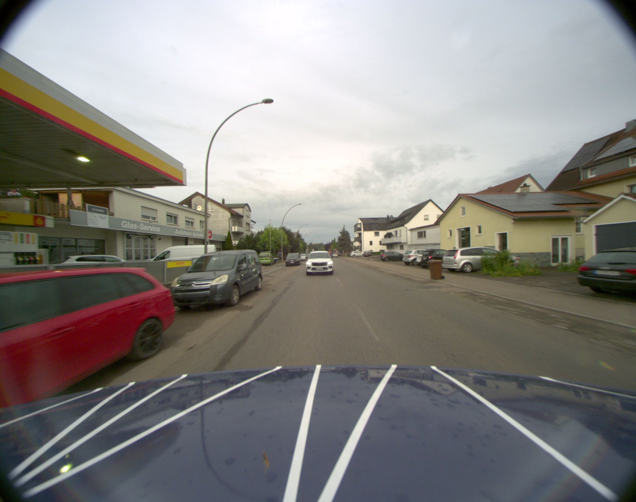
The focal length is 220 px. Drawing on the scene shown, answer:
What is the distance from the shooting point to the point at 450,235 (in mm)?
22912

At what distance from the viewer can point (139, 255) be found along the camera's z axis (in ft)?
74.7

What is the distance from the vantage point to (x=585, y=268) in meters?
6.74

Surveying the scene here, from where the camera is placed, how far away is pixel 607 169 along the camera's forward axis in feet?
61.8

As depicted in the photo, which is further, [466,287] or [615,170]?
[615,170]

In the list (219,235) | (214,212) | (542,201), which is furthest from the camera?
(214,212)

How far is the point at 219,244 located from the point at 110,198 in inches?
747

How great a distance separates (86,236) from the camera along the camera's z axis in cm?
1652

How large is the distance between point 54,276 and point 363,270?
16112 millimetres

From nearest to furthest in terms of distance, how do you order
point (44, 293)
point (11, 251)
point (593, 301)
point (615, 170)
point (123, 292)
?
point (44, 293) < point (123, 292) < point (593, 301) < point (11, 251) < point (615, 170)

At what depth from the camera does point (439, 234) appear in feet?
97.0

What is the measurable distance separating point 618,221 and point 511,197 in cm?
882

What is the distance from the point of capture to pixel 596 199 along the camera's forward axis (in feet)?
58.7

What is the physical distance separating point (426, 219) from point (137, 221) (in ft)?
160

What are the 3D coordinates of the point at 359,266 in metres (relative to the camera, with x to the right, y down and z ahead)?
(4.05, 1.31, 22.36)

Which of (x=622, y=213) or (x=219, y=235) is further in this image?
(x=219, y=235)

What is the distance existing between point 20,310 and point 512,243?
2133cm

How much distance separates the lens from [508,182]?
34.5 metres

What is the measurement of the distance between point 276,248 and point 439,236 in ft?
88.6

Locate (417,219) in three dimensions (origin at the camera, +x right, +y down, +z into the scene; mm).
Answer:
(21330, -7321, 48475)

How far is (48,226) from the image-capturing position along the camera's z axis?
29.0 feet

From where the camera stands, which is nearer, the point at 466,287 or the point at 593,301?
the point at 593,301

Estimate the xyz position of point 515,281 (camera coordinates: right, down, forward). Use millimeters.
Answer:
(8833, 1249, 10031)
